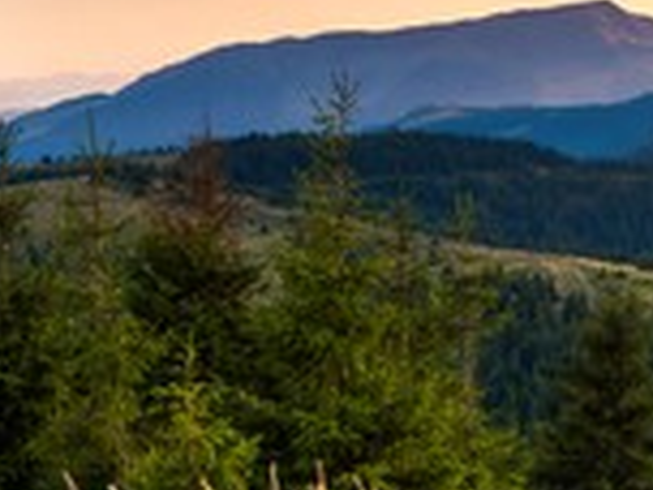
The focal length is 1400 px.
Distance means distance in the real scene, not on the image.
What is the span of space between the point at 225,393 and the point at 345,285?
2.14m

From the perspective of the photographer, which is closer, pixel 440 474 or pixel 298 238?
pixel 440 474

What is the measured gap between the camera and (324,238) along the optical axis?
15779 millimetres

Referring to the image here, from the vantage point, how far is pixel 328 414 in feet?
39.2

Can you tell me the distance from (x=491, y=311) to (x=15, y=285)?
1683cm

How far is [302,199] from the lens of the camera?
17.9 metres

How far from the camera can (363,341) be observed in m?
13.9

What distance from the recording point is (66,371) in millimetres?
13925

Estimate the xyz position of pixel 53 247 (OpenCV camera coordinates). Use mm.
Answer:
(-3453, 26, 17336)

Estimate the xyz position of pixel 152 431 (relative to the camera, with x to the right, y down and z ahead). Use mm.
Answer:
(-1630, 1741, 12849)

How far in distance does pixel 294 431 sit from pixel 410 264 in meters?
14.5

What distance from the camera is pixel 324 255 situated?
1526 cm

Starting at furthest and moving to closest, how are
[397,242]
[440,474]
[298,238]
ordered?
1. [397,242]
2. [298,238]
3. [440,474]

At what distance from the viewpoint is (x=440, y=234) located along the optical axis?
89.5 ft

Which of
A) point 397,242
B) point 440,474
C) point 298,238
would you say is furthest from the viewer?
point 397,242

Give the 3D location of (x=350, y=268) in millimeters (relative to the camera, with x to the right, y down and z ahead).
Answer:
(203, 258, 14932)

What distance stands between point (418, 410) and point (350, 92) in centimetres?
841

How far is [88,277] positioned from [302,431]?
6212mm

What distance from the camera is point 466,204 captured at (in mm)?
32051

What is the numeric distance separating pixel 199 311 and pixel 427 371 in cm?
419

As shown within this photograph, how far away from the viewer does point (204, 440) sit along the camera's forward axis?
9.51 m
